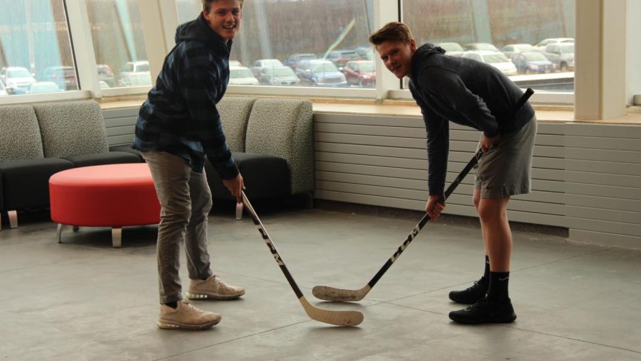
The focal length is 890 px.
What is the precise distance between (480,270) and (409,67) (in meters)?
1.60

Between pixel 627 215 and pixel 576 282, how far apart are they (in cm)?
92

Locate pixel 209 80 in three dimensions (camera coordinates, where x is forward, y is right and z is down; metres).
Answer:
(3.78, -0.47, -0.43)

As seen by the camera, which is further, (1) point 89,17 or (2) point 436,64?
(1) point 89,17

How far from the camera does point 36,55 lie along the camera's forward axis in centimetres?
895

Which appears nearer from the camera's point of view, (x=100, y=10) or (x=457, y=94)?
(x=457, y=94)

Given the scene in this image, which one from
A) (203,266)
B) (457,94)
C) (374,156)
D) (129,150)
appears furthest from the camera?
(129,150)

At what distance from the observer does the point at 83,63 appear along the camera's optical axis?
9204 mm

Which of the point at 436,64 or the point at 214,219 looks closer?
the point at 436,64

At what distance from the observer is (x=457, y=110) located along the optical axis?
3643 millimetres

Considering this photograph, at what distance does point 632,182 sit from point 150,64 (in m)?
5.15

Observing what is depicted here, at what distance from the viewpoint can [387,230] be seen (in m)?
6.25

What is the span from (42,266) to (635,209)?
3603 millimetres

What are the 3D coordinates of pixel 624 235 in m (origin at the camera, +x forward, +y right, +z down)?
(5.30, 1.81, 0.33)

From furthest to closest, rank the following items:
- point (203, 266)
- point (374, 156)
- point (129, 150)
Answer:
point (129, 150)
point (374, 156)
point (203, 266)

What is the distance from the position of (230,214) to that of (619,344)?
4048 millimetres

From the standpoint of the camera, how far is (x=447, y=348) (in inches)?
141

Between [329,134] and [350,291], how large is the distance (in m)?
2.92

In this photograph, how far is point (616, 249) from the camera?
17.3 feet

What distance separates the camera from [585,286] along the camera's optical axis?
14.7 feet

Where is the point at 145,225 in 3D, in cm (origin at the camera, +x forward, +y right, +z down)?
(661, -130, 34)

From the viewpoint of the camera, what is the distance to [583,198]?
18.0 feet

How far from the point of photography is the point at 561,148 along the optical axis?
559cm
